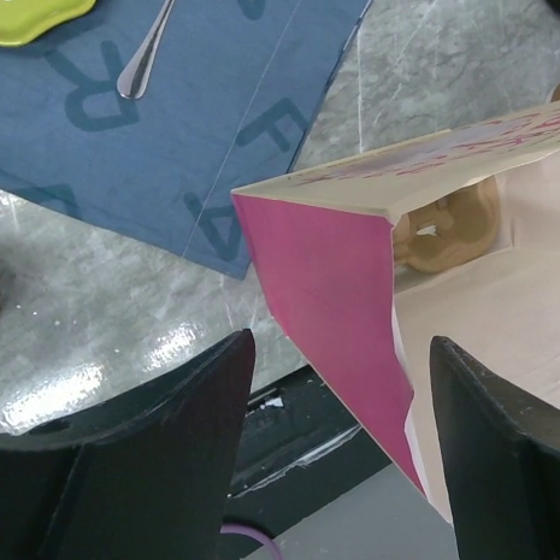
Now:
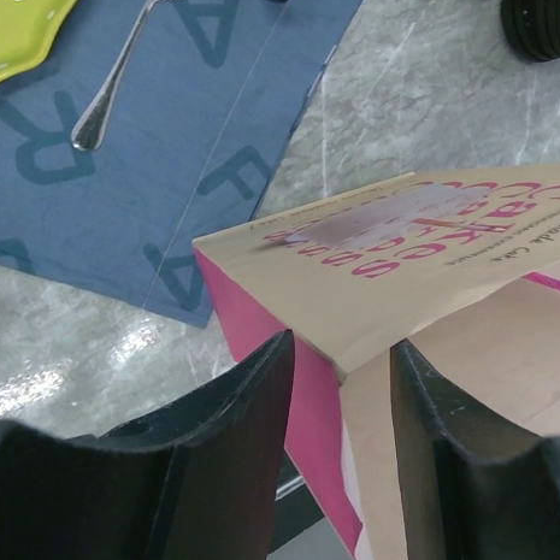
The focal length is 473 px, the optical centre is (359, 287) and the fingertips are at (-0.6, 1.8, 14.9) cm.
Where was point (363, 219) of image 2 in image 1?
[403, 155]
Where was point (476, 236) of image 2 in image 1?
[523, 141]
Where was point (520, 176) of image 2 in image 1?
out of view
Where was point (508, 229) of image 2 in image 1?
[557, 129]
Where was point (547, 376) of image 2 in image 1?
out of view
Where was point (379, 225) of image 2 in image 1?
[421, 154]
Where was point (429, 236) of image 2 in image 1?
[473, 150]
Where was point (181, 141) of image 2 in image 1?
[220, 92]
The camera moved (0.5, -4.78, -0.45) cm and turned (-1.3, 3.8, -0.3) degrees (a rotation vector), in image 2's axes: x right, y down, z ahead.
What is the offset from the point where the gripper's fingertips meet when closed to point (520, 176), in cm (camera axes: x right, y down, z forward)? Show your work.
Match in image 1: out of view, so can't triangulate
Depth ≈ 29.0 cm
Right of the camera = (x - centre x) · depth / focal length = (520 - 359) · 29.0 / 473 = 9.9 cm
Down from the camera = (y - centre y) · depth / focal length = (176 - 287) · 29.0 / 473 = -6.8 cm
Offset = (right, down, depth) - fingertips = (9.9, -6.8, 29.0) - (-0.6, 1.8, 14.9) = (10.5, -8.6, 14.1) cm
Between the fingers? no
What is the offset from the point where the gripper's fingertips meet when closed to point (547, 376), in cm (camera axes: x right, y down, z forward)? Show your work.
Match in image 1: out of view, so can't triangulate
Depth ≈ 26.9 cm
Right of the camera = (x - centre x) · depth / focal length = (547 - 359) · 26.9 / 473 = 10.7 cm
Down from the camera = (y - centre y) · depth / focal length = (376 - 287) · 26.9 / 473 = 5.1 cm
Offset = (right, down, depth) - fingertips = (10.7, 5.1, 26.9) - (-0.6, 1.8, 14.9) = (11.3, 3.3, 12.0) cm
Between the fingers? no
